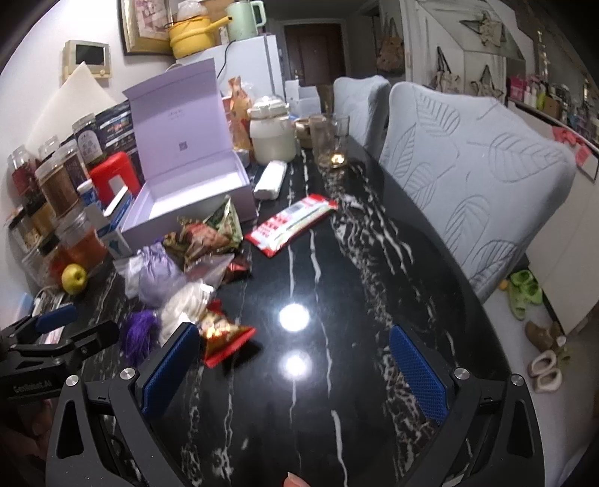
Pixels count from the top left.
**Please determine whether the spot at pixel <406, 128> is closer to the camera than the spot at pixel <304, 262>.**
No.

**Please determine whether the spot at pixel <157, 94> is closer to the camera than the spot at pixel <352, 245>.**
No.

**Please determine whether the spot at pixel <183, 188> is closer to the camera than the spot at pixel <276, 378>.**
No.

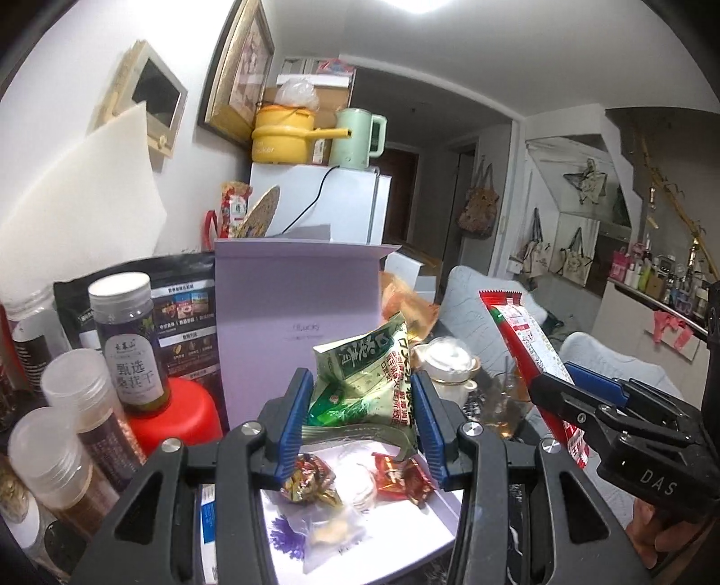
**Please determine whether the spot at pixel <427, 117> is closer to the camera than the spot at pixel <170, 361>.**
No.

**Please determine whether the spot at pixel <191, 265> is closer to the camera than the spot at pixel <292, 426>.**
No.

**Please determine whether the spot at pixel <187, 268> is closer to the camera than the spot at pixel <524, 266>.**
Yes.

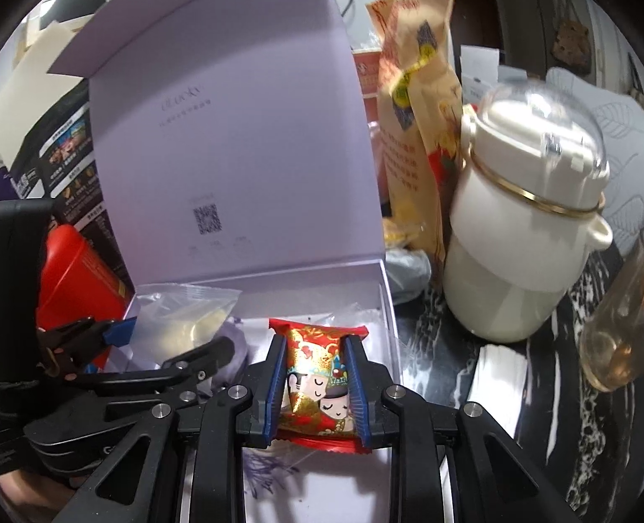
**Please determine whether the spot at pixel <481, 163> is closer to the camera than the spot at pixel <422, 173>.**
Yes.

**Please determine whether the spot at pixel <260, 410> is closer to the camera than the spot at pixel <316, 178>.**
Yes.

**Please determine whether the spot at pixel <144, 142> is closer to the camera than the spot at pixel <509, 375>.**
No.

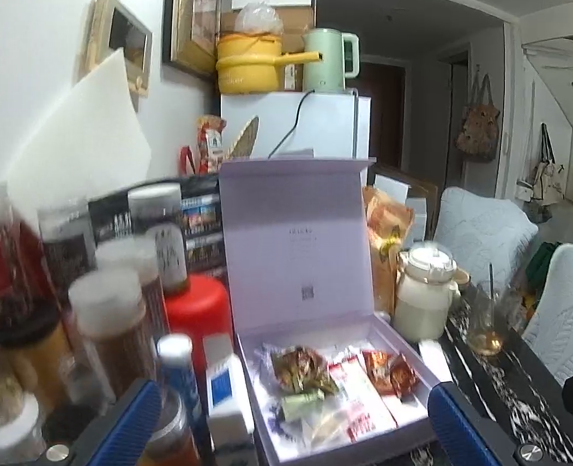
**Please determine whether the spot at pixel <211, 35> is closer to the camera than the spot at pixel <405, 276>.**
No.

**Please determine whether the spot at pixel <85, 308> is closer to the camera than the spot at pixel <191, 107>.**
Yes.

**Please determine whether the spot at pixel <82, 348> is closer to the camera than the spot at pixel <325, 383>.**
Yes.

